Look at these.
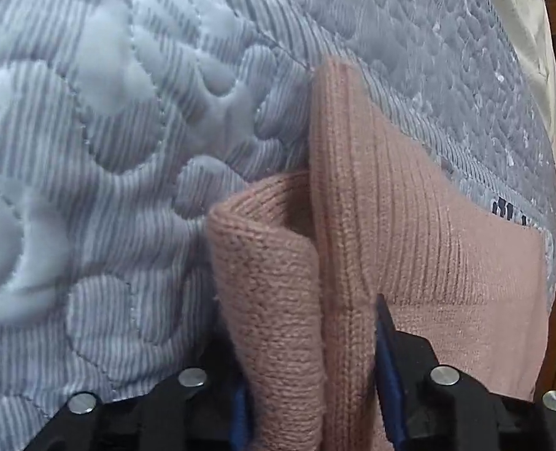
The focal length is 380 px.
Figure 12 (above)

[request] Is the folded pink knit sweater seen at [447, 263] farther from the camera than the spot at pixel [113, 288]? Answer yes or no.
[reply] Yes
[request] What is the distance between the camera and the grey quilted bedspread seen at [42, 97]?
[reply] 5.4 cm
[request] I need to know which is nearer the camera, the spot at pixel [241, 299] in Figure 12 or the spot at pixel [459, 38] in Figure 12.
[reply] The spot at pixel [241, 299] in Figure 12
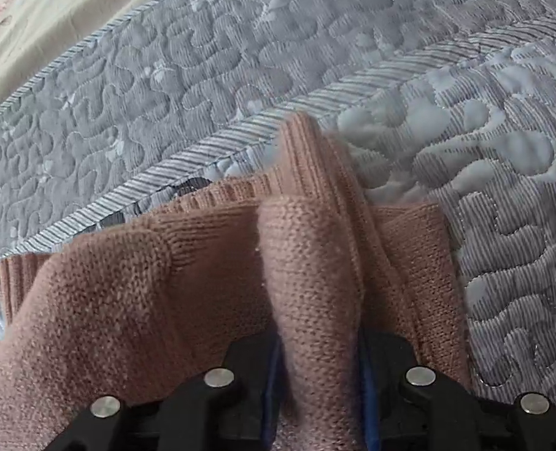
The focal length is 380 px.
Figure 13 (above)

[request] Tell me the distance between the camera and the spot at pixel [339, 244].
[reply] 9.6 cm
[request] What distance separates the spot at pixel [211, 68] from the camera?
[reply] 23.3 cm
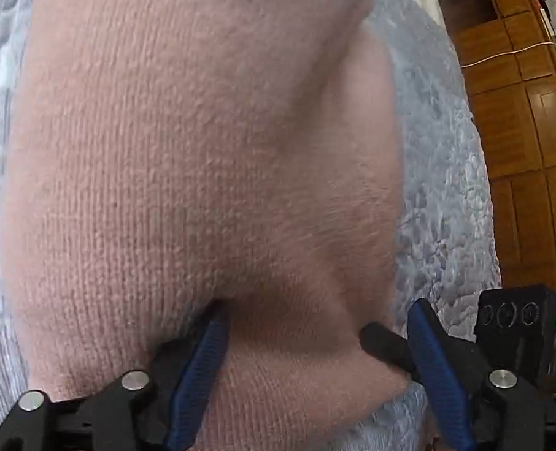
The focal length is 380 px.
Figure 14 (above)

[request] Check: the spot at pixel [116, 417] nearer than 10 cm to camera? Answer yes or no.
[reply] Yes
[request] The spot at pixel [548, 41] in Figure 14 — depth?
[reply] 112.7 cm
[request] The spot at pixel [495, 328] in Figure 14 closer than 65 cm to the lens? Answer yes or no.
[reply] Yes
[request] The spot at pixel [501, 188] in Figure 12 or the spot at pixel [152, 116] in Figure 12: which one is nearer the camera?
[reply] The spot at pixel [152, 116] in Figure 12
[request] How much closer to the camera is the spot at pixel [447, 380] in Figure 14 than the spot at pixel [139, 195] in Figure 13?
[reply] 15.4 cm
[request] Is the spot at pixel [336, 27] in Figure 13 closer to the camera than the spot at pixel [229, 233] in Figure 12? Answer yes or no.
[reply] No
